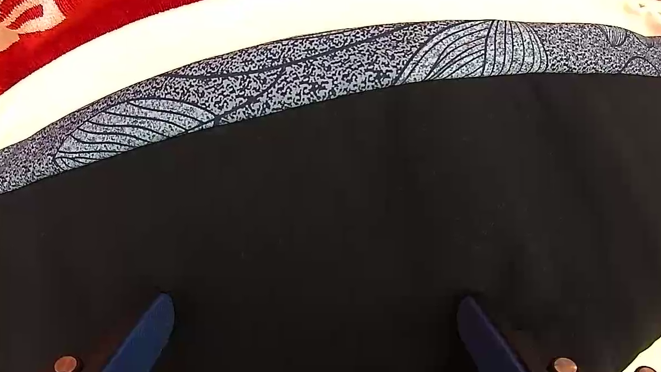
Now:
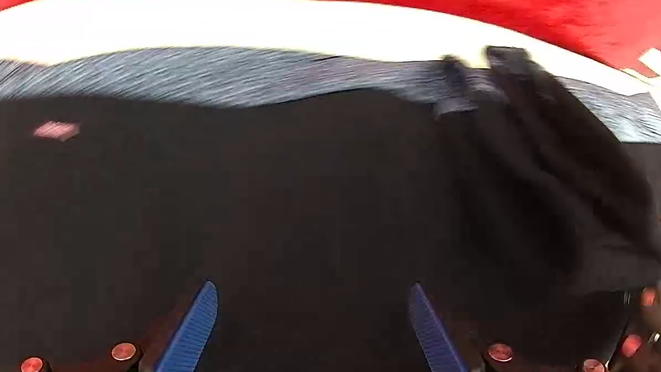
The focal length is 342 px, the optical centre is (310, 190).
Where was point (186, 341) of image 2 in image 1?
on the gripper
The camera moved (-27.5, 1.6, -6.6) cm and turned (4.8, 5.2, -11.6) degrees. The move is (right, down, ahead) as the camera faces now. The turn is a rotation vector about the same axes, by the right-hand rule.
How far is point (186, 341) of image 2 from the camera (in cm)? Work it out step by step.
Same point in image 1: it moves with the camera, so can't triangulate
Estimated depth ≈ 8.4 cm
